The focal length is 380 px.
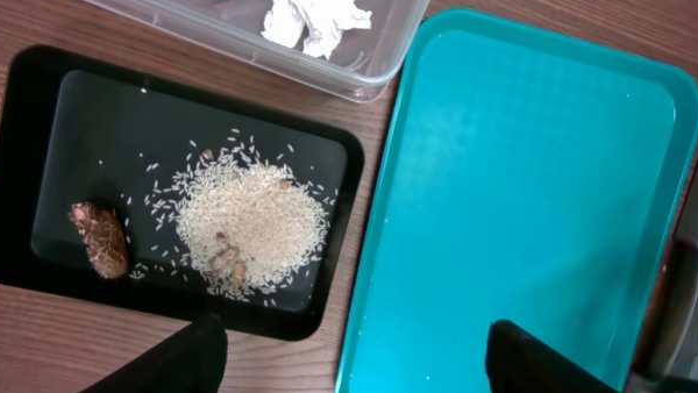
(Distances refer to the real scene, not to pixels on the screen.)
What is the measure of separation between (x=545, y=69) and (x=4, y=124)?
457mm

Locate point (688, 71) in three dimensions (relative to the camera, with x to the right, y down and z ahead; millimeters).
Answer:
(344, -127, 372)

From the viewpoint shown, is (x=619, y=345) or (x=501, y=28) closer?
(x=501, y=28)

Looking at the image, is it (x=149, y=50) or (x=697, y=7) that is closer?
(x=149, y=50)

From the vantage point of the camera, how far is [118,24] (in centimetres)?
31.9

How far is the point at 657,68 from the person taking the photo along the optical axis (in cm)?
35.7

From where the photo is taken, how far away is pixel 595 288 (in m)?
0.39

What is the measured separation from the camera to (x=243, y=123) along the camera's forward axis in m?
0.33

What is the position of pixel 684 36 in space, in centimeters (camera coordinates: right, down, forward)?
(33.7, -16.0, 36.8)

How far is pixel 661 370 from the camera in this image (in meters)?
0.38

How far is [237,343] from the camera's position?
359mm

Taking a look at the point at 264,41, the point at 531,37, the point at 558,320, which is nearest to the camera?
the point at 264,41

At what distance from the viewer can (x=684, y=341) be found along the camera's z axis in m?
0.36

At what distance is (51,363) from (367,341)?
0.29 metres

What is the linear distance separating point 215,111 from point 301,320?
0.670 ft

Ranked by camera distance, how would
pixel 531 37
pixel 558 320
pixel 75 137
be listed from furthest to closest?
pixel 558 320 > pixel 531 37 > pixel 75 137

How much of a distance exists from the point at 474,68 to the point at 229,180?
247mm

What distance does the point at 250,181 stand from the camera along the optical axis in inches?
13.33

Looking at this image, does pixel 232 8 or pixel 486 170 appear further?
pixel 486 170

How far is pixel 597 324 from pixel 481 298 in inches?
5.44

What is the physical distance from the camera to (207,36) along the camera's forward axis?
315mm

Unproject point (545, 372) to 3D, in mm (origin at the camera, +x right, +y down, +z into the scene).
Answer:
(36, 33, 68)

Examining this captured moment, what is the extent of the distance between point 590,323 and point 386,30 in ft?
1.20
